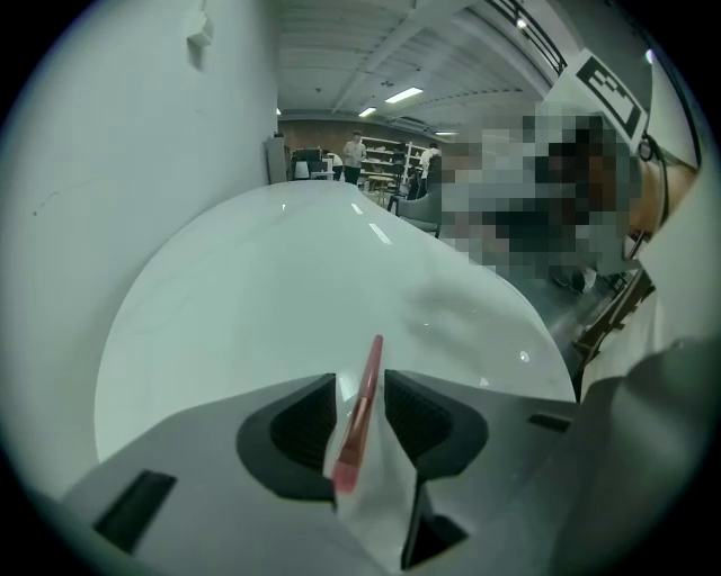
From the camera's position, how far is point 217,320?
13.8 centimetres

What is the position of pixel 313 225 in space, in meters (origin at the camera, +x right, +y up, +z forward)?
(-0.087, 0.127, 0.312)

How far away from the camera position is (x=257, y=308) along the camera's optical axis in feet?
0.507

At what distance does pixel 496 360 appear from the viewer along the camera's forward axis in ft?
0.424

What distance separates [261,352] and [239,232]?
0.882ft

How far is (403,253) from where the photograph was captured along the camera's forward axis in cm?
26.2

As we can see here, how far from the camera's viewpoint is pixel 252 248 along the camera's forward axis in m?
0.236

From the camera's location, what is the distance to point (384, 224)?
0.350 meters

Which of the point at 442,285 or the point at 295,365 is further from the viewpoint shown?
the point at 442,285

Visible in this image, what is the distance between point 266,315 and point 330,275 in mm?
87

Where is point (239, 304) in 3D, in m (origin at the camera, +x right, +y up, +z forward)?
(-0.123, -0.014, 0.156)

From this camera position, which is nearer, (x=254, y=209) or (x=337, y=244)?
(x=337, y=244)

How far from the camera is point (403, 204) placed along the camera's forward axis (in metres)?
1.095

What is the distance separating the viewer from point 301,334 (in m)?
0.140

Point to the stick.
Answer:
(362, 411)

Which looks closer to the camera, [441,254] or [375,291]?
[375,291]

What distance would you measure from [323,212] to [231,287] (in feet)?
0.934

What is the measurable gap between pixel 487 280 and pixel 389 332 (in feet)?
0.665
